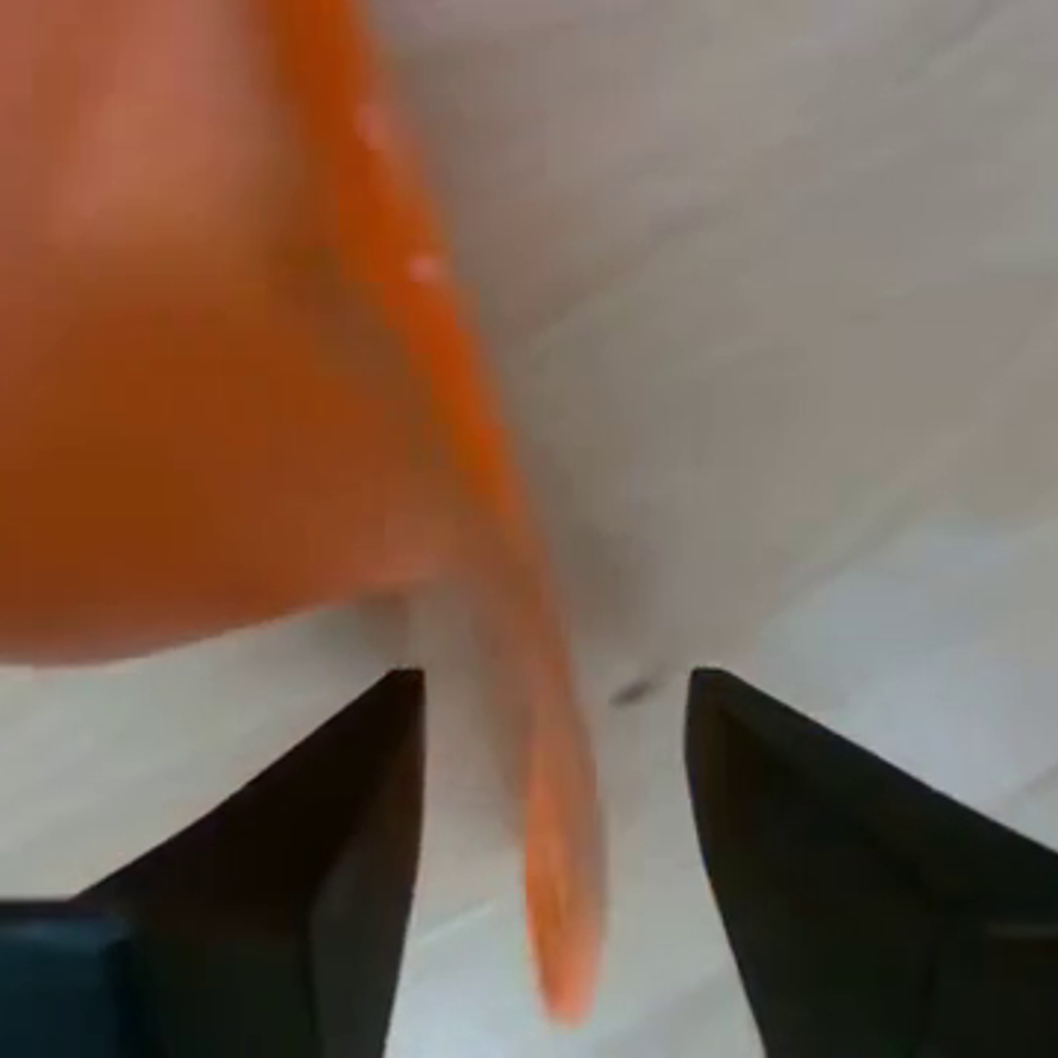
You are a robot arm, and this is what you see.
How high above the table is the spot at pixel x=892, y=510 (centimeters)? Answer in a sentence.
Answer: The spot at pixel x=892, y=510 is 0.0 centimeters above the table.
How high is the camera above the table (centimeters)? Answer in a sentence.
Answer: The lens's height over the table is 10.6 centimeters.
